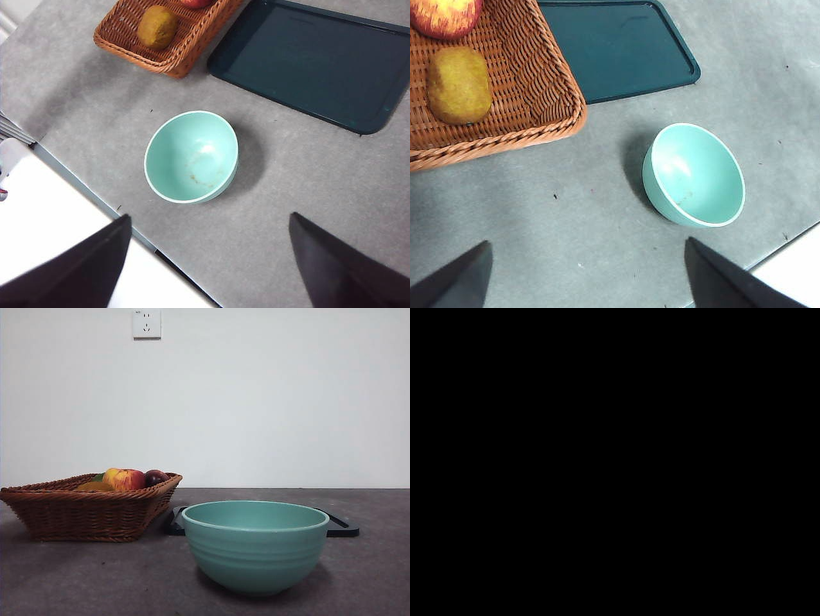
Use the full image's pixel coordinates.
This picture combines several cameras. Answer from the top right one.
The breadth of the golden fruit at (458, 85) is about fifty-two millimetres.
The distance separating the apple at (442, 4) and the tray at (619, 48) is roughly two hundred forty-four millimetres.
